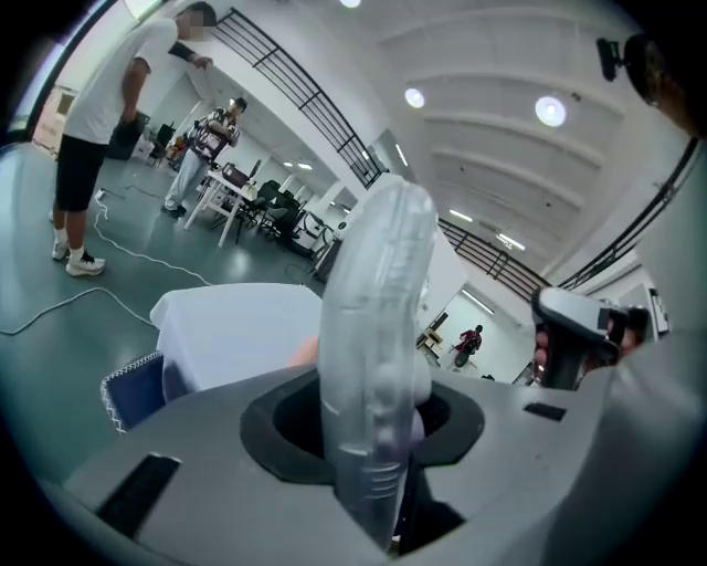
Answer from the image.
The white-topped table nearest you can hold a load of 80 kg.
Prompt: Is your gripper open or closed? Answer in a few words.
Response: It looks closed

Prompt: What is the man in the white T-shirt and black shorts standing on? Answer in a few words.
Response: The green floor

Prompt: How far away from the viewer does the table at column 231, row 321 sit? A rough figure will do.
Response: 33 cm.

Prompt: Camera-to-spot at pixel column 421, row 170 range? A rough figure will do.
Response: 594 cm.

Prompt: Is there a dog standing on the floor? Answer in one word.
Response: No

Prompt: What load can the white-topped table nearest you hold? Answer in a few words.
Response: 80 kg

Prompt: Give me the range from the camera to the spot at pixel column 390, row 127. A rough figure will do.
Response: 414 cm.

